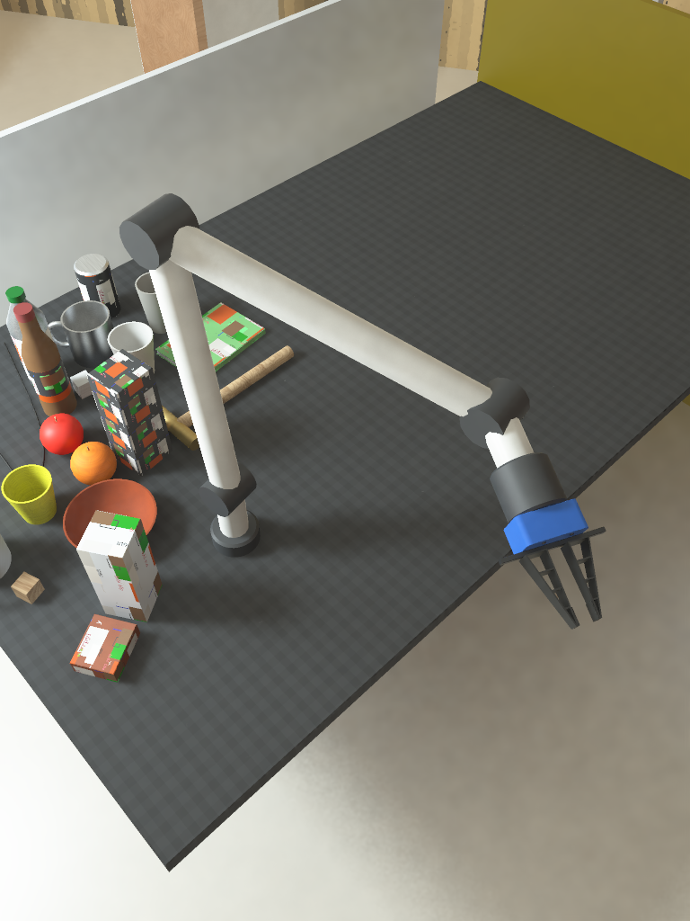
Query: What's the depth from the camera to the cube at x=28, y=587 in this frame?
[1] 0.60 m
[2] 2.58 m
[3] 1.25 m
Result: 3
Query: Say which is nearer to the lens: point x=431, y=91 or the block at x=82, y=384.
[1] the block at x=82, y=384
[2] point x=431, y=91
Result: 1
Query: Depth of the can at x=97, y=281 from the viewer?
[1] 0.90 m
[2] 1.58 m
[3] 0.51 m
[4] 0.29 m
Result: 2
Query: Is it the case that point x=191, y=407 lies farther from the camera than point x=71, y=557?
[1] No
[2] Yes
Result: 1
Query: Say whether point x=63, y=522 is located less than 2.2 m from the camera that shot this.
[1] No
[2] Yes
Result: 2
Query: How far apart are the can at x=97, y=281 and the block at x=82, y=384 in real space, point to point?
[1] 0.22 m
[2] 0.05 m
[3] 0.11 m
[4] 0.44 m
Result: 1
